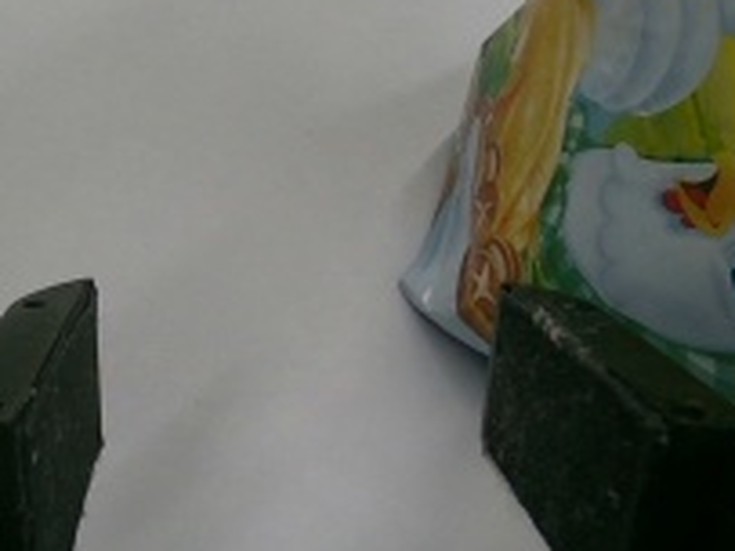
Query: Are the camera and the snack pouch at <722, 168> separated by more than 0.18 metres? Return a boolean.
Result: False
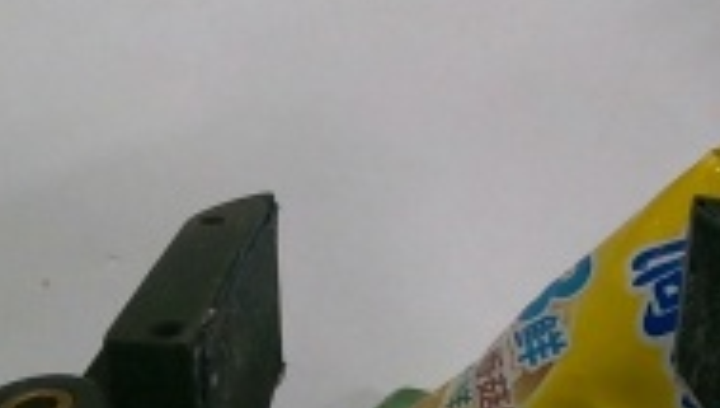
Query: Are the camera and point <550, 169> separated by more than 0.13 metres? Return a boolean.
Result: True
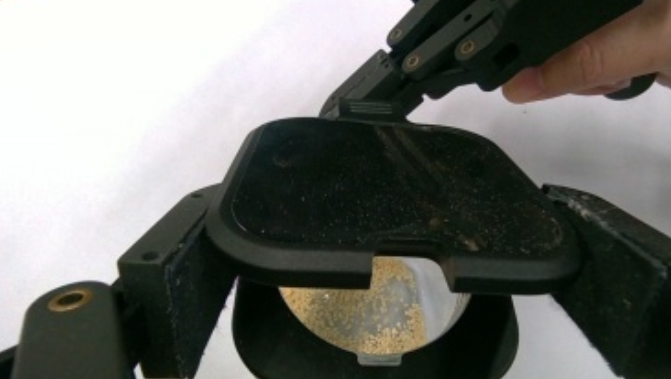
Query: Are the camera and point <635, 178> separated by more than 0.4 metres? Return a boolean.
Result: False
